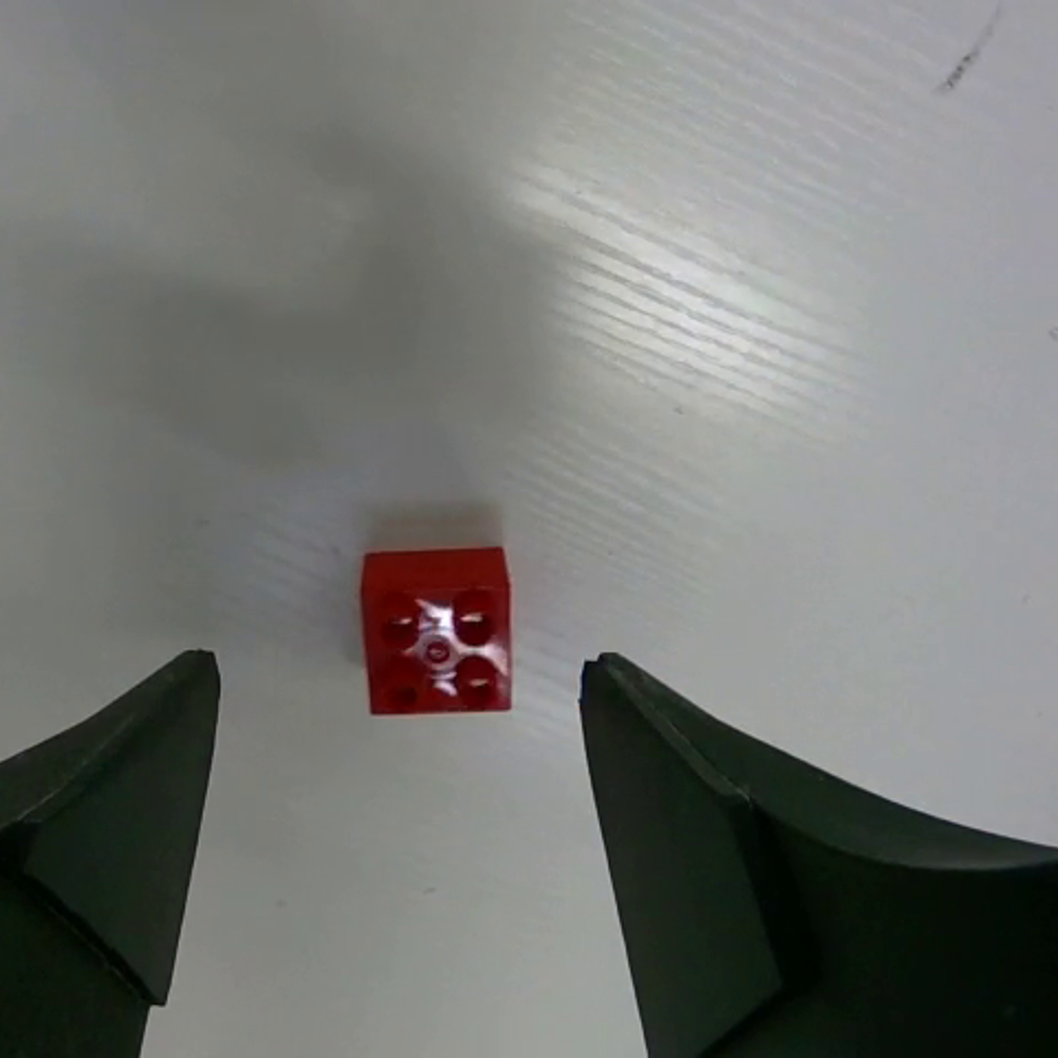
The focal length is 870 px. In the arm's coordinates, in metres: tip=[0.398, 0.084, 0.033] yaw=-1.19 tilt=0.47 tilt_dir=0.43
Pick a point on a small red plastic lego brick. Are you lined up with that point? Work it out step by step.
Small red plastic lego brick: pixel (433, 605)
Going straight down, the gripper lands at: (401, 586)
Error right in the picture ~ 0.007 m
Error up in the picture ~ -0.004 m
Picture right, in the arm's axes = (cos(yaw), sin(yaw)) = (cos(-1.19), sin(-1.19)) = (0.372, -0.928)
Picture up, in the arm's axes = (-sin(yaw), cos(yaw)) = (0.928, 0.372)
Move = error right * picture right + error up * picture up = 0.007 * (0.372, -0.928) + (-0.004) * (0.928, 0.372) = (-0.001, -0.008) m
New position = tip + move = (0.398, 0.084) + (-0.001, -0.008) = (0.397, 0.076) m
Length of the move = sqrt((-0.001)**2 + (-0.008)**2) = 0.008 m
Lined up (within 0.02 m)? 0.008 < 0.02, so yes
